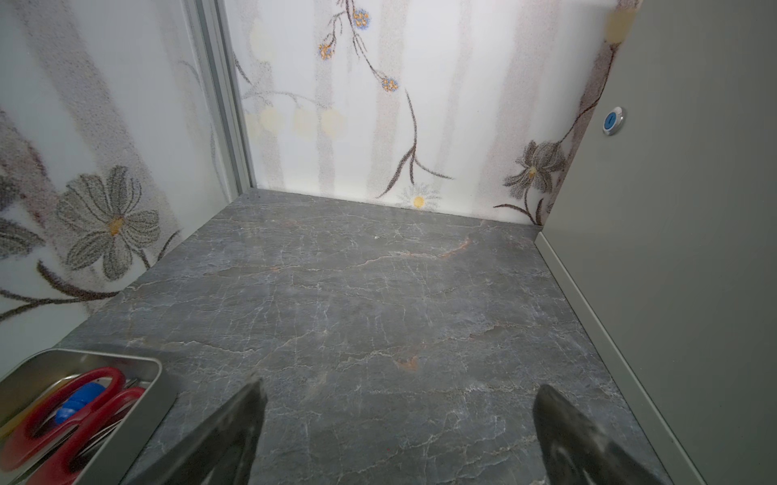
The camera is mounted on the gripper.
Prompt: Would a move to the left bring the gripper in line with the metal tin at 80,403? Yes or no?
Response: Yes

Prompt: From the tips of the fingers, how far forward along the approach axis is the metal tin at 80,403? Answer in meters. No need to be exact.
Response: 0.05 m

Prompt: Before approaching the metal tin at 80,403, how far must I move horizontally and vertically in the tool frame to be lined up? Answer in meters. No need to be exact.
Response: Left 0.20 m, then down 0.07 m

